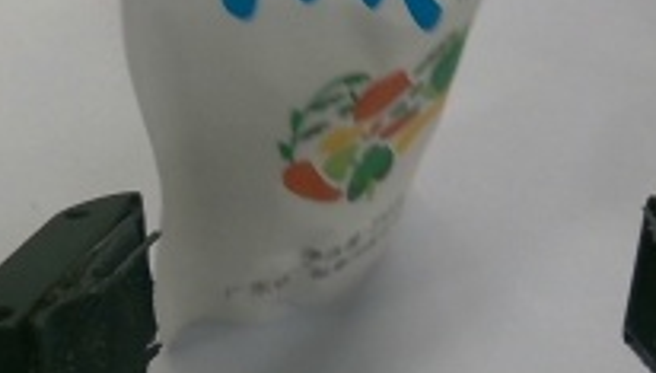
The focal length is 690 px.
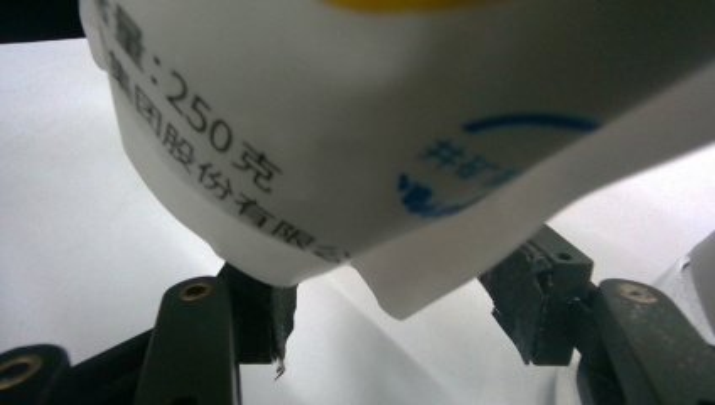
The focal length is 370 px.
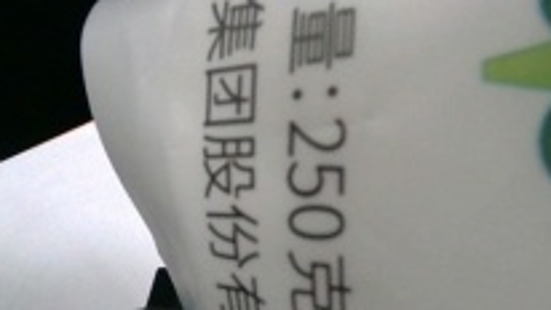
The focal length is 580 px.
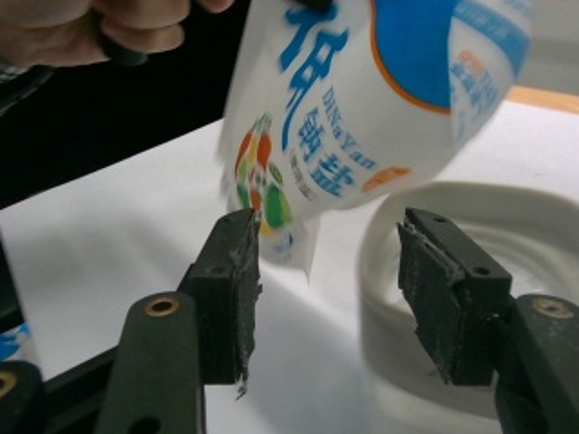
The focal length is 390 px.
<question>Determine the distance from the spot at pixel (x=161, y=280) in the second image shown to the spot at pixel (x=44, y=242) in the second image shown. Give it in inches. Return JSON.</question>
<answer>{"result_in": 2.1}</answer>
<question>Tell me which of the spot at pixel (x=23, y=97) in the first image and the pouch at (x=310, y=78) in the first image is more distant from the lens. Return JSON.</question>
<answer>{"result": "spot at pixel (x=23, y=97) in the first image"}</answer>
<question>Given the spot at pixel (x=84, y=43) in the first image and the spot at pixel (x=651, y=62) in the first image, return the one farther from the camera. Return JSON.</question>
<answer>{"result": "spot at pixel (x=651, y=62) in the first image"}</answer>
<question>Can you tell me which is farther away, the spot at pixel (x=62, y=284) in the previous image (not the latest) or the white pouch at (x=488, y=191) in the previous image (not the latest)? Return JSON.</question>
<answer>{"result": "spot at pixel (x=62, y=284) in the previous image (not the latest)"}</answer>
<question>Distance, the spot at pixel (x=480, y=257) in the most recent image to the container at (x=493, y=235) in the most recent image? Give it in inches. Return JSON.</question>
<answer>{"result_in": 3.5}</answer>
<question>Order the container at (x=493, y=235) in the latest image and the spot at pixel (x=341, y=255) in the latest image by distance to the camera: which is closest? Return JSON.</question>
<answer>{"result": "container at (x=493, y=235) in the latest image"}</answer>
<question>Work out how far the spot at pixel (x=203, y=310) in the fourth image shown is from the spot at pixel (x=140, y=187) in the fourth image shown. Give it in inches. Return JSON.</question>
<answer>{"result_in": 14.4}</answer>
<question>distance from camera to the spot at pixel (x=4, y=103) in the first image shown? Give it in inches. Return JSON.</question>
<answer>{"result_in": 8.8}</answer>
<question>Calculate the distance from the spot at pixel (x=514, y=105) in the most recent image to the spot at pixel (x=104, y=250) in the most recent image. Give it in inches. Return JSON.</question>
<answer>{"result_in": 17.5}</answer>
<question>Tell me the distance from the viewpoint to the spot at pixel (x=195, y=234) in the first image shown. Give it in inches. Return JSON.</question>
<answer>{"result_in": 5.9}</answer>
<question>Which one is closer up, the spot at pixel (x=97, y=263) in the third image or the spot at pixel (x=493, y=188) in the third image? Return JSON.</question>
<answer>{"result": "spot at pixel (x=493, y=188) in the third image"}</answer>
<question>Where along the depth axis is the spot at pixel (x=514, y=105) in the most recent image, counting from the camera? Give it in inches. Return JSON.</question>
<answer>{"result_in": 16.9}</answer>
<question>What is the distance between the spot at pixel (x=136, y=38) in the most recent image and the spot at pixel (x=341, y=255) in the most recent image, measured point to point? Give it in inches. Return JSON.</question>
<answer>{"result_in": 7.3}</answer>
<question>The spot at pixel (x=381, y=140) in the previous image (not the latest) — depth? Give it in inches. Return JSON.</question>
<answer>{"result_in": 2.3}</answer>
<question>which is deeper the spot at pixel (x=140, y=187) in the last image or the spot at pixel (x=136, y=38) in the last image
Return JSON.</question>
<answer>{"result": "spot at pixel (x=140, y=187) in the last image"}</answer>
